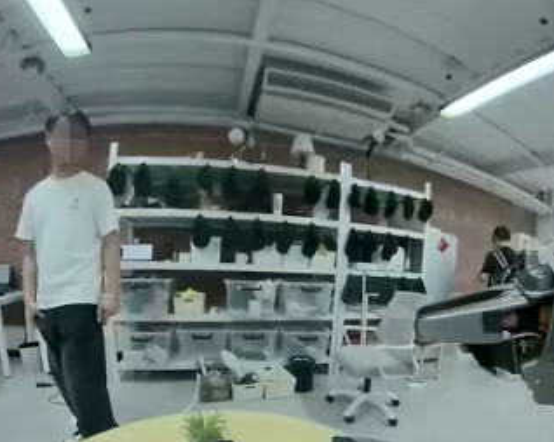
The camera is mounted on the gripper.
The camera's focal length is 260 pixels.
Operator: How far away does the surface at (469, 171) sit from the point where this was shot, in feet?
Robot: 11.0
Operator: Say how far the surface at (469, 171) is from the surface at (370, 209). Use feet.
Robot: 6.8
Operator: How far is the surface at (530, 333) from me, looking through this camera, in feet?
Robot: 0.5
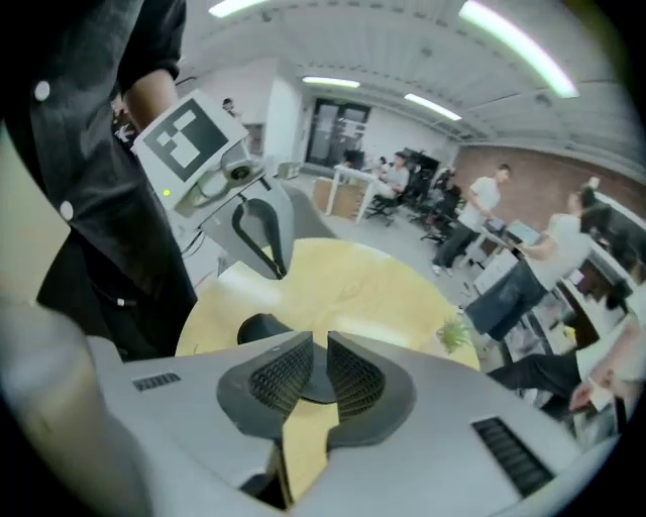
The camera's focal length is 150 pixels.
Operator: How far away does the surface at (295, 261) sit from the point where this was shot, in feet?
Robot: 1.2
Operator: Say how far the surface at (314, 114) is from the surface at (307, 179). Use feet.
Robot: 8.7
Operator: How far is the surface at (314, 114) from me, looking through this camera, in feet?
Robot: 13.1
